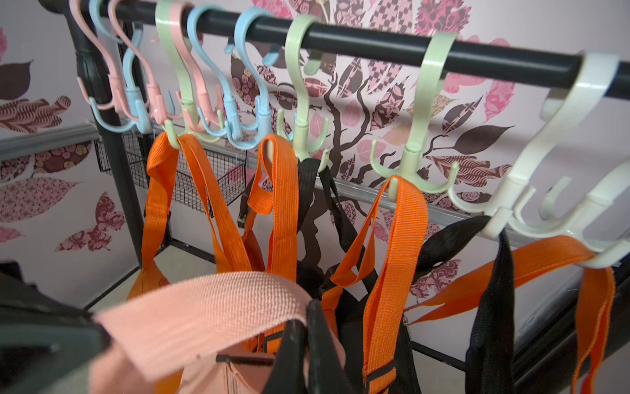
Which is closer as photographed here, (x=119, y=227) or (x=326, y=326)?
(x=326, y=326)

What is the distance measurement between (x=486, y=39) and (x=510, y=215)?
366mm

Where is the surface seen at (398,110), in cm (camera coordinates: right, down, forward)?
(19.6, -15.8, 47.1)

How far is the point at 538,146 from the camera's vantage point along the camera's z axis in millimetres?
150

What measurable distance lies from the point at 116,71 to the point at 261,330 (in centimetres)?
32.4

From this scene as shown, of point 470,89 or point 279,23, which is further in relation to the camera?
point 470,89

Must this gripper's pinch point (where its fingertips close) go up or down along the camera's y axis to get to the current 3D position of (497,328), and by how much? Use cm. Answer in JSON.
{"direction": "down", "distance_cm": 5.7}

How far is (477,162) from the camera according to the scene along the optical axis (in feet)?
1.52

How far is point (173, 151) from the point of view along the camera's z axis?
0.850 feet

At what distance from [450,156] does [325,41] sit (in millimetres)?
430

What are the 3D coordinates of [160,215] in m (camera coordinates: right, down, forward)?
(-0.190, 0.032, 0.287)

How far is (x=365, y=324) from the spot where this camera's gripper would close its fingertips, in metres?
0.16

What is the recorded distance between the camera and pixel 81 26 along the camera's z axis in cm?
22.7

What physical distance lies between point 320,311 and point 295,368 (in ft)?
0.09

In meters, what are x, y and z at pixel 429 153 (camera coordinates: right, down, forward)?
(0.271, -0.074, 0.488)

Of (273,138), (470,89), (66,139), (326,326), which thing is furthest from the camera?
(66,139)

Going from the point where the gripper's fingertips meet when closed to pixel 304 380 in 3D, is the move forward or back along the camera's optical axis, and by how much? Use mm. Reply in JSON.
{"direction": "back", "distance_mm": 34}

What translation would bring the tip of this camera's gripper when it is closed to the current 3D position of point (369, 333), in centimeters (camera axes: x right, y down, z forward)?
(5.7, 8.1, 12.3)

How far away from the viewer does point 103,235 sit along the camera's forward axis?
670 mm

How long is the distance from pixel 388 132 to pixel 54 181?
2.625ft

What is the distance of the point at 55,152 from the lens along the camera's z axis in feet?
1.71

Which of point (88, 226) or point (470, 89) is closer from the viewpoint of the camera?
point (470, 89)

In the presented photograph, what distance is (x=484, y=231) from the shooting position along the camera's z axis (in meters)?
0.18

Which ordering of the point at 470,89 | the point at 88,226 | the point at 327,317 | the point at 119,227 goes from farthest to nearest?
the point at 119,227 → the point at 88,226 → the point at 470,89 → the point at 327,317

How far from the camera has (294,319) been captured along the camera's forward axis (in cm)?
8.4

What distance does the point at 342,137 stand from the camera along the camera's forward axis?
535 mm

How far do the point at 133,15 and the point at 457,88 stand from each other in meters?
0.50
